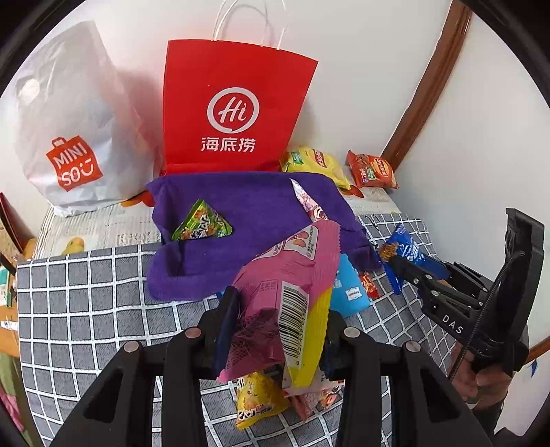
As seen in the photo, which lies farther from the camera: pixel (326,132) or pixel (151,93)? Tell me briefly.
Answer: Pixel (326,132), I'd say.
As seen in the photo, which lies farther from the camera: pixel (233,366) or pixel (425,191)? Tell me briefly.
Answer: Pixel (425,191), I'd say.
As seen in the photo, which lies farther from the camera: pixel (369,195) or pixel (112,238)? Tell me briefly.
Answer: Pixel (369,195), I'd say.
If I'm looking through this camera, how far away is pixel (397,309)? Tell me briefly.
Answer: Depth: 318 mm.
